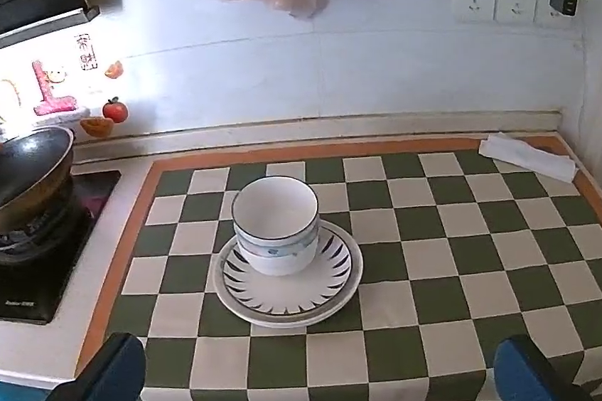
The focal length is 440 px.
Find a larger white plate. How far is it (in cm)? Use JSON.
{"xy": [299, 299], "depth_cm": 57.0}
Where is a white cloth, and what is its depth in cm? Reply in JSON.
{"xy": [504, 148], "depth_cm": 82.8}
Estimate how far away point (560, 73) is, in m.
0.818
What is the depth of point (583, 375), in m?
0.517
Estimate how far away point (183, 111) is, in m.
0.874
